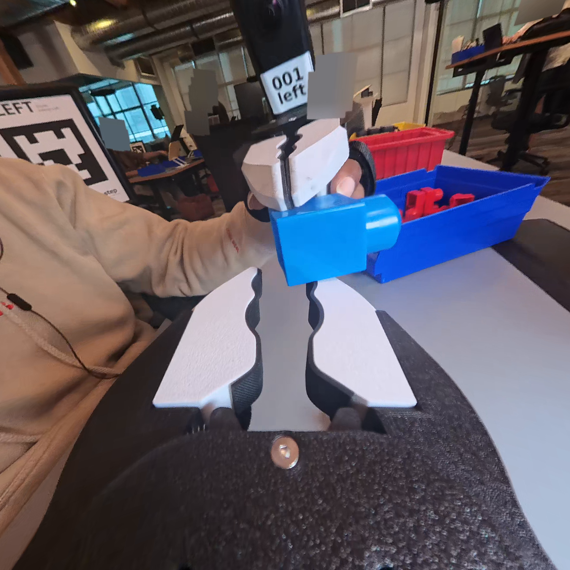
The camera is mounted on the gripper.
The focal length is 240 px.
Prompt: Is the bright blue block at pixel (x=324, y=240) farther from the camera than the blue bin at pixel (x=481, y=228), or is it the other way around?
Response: The blue bin

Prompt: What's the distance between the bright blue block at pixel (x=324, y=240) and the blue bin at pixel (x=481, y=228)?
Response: 407 mm

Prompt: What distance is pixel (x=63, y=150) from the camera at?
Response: 608 mm

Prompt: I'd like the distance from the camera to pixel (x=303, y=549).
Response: 38 mm

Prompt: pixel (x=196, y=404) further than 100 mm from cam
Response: No

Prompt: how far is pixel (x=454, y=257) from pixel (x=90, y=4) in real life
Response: 6305 mm

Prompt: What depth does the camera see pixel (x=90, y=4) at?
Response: 3678 mm

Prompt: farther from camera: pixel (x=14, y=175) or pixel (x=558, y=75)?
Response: Pixel (x=558, y=75)

